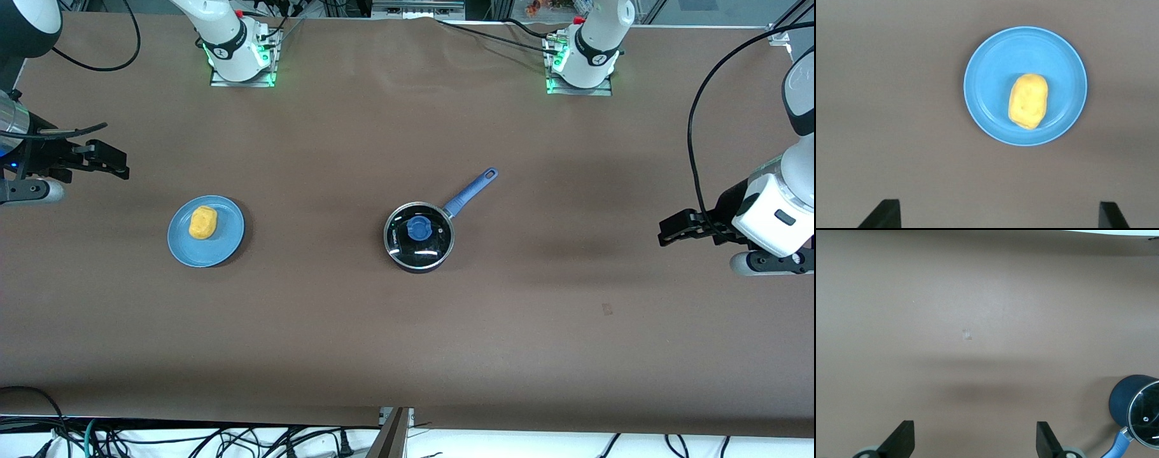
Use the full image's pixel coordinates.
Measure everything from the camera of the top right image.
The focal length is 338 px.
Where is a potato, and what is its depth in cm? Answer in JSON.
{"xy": [1027, 100], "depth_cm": 52.0}
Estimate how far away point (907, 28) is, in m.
0.542
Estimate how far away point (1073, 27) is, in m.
0.543
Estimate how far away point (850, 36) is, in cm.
54.4
